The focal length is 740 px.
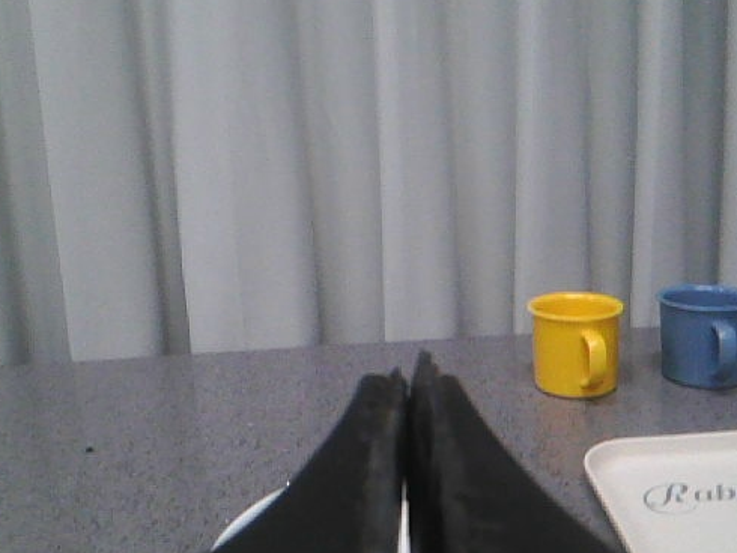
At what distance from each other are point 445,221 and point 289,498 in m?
0.663

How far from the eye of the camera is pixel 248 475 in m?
0.499

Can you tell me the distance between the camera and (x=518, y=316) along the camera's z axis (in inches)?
29.68

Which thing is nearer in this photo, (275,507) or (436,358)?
(275,507)

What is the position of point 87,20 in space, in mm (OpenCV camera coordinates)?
(-257, -236, 695)

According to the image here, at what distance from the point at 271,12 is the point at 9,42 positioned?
24.9cm

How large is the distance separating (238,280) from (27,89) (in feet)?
0.876

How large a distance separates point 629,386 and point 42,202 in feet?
1.893

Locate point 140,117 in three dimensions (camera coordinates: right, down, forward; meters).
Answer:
(-0.220, -0.154, 0.729)

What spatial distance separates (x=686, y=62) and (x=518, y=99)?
17.2 cm

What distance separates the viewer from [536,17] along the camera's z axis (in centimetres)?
68.9

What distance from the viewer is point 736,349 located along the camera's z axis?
0.560m

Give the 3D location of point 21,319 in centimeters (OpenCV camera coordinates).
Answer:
(-35.2, 4.3, 78.1)

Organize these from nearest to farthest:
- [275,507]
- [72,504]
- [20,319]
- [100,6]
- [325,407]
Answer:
[275,507], [72,504], [325,407], [100,6], [20,319]

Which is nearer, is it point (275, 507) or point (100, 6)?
point (275, 507)

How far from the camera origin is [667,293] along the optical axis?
0.624 metres

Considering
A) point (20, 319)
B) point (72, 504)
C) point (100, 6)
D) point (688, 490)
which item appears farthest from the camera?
point (20, 319)

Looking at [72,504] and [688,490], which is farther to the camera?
[72,504]

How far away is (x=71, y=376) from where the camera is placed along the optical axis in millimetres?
735

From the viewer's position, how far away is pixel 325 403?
2.017 feet

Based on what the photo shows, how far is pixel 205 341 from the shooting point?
0.762 metres

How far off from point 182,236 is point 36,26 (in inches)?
8.99

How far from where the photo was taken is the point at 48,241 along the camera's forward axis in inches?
29.77
